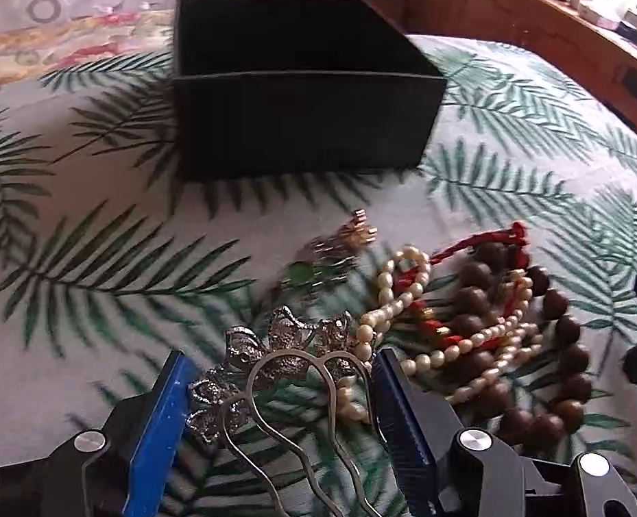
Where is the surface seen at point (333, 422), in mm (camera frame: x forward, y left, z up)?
(129, -6, -53)

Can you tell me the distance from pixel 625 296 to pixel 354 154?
171mm

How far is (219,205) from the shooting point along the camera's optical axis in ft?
0.618

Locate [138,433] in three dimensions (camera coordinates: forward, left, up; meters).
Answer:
(0.074, 0.035, -0.035)

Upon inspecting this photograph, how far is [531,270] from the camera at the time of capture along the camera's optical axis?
0.175 m

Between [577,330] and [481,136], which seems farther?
[481,136]

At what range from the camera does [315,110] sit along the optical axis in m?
0.180

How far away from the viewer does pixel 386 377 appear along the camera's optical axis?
0.100 m

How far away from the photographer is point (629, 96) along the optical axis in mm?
953

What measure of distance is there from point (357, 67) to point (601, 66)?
1.232m

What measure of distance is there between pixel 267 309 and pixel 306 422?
1.81 inches

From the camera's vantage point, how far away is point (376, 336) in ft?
0.485

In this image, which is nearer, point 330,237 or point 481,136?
point 330,237

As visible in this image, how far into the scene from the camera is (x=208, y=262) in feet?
0.548

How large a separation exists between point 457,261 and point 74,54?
3.780 feet

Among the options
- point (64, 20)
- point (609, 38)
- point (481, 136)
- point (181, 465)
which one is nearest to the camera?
point (181, 465)

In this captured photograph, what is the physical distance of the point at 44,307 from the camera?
141mm
